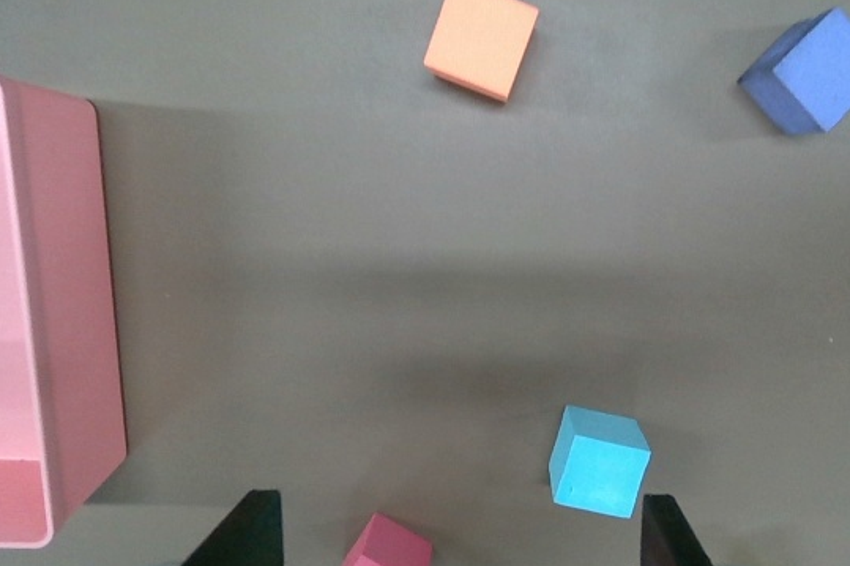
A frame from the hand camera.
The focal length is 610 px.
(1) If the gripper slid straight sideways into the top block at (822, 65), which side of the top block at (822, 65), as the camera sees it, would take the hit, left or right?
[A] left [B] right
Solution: [A] left
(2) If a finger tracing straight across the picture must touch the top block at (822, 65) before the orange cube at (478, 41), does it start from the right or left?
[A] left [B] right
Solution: [B] right
